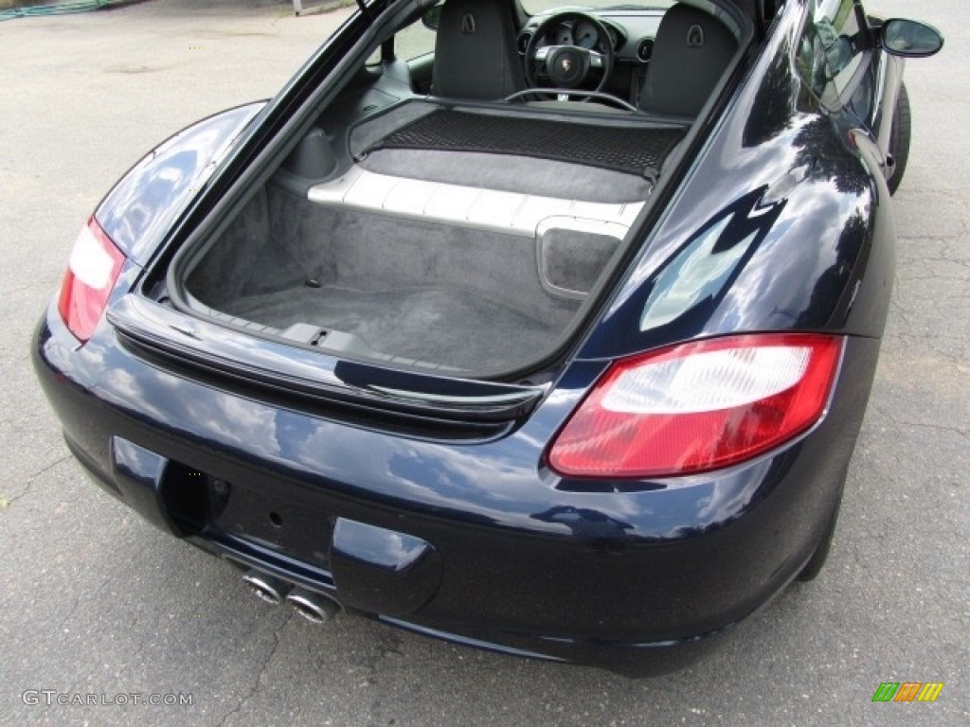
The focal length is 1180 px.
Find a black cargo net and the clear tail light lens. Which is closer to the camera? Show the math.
Black cargo net: at (536, 139), depth ≈ 319.0 cm
Clear tail light lens: at (699, 406), depth ≈ 210.8 cm
Comparison: 210.8 < 319.0
Answer: clear tail light lens
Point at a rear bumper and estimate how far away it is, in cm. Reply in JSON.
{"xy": [452, 512], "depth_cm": 210.8}
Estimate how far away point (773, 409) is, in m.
2.12
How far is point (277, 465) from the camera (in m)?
2.21
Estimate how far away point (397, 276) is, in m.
3.15
